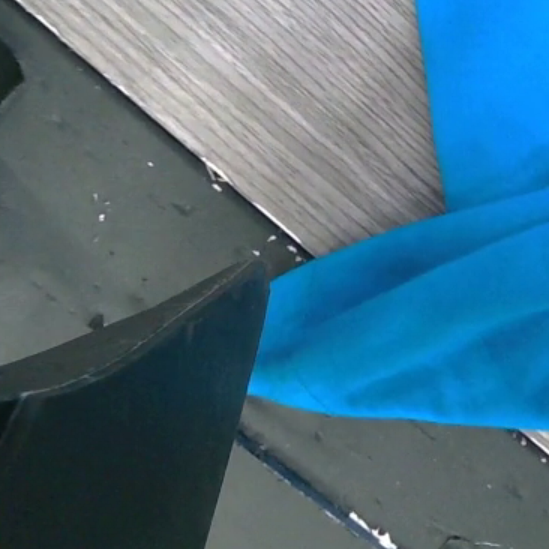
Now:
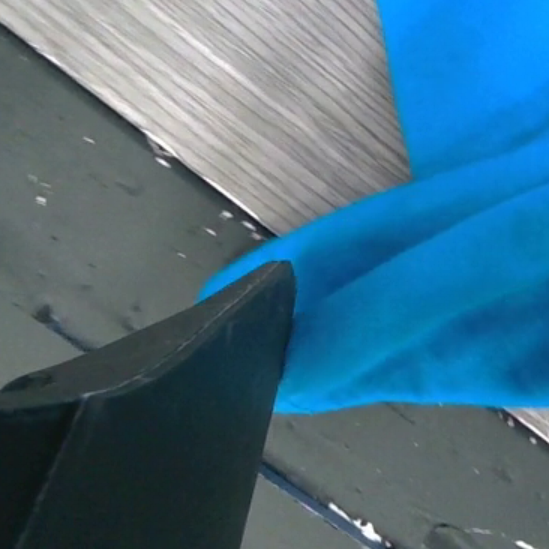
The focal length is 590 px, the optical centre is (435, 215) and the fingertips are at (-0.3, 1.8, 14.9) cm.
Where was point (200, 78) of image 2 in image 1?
[256, 113]
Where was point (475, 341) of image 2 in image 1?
[497, 365]
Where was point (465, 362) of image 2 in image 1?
[487, 384]
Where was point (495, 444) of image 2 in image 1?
[508, 462]
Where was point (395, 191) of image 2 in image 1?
[426, 221]
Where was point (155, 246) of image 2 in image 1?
[203, 263]
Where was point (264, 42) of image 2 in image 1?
[317, 83]
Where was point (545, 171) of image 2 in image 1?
out of view
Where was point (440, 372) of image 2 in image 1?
[462, 393]
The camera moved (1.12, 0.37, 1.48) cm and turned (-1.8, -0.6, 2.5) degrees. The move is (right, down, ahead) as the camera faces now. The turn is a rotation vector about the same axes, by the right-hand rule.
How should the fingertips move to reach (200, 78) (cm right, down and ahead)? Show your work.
Same point in image 1: (256, 113)
Lens distortion: small
Corrected for the turn = (256, 113) rotated by (1.8, 0.6, -2.5) degrees = (257, 102)
Shift in x = 257 - 200 = 57 px
Pixels from centre = 257 - 435 = -178 px
Depth = (focal length * move right - pixels from centre * move ahead) / shift = (590 * 1.12 - (-178) * 1.48) / 57 = (660.8 - (-263.44)) / 57 = 924.24 / 57 = 16.2 cm
Right of the camera = (x - centre x) * depth / focal length = (200 - 435) * 16.2 / 590 = -6.5 cm
Down from the camera = (y - centre y) * depth / focal length = (78 - 215) * 16.2 / 590 = -3.8 cm
Offset = (right, down, depth) - fingertips = (-6.5, -3.8, 16.2) - (-0.3, 1.8, 14.9) = (-6.2, -5.6, 1.3) cm
Between the fingers? no
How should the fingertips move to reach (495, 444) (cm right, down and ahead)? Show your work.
Same point in image 1: (508, 462)
Lens distortion: small
Corrected for the turn = (508, 462) rotated by (1.8, 0.6, -2.5) degrees = (524, 437)
Shift in x = 524 - 495 = 29 px
Pixels from centre = 524 - 435 = 89 px
Depth = (focal length * move right - pixels from centre * move ahead) / shift = (590 * 1.12 - 89 * 1.48) / 29 = (660.8 - 131.72) / 29 = 529.08 / 29 = 18.2 cm
Right of the camera = (x - centre x) * depth / focal length = (495 - 435) * 18.2 / 590 = 1.9 cm
Down from the camera = (y - centre y) * depth / focal length = (444 - 215) * 18.2 / 590 = 7.1 cm
Offset = (right, down, depth) - fingertips = (1.9, 7.1, 18.2) - (-0.3, 1.8, 14.9) = (2.2, 5.3, 3.3) cm
Between the fingers? no
